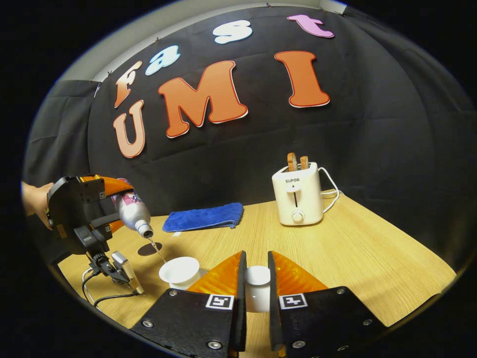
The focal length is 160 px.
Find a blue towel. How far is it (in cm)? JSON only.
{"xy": [221, 217], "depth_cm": 55.8}
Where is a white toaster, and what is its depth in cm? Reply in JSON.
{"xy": [296, 184], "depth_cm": 38.0}
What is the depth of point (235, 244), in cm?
39.0
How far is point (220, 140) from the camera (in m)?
0.603
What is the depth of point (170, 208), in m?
0.742
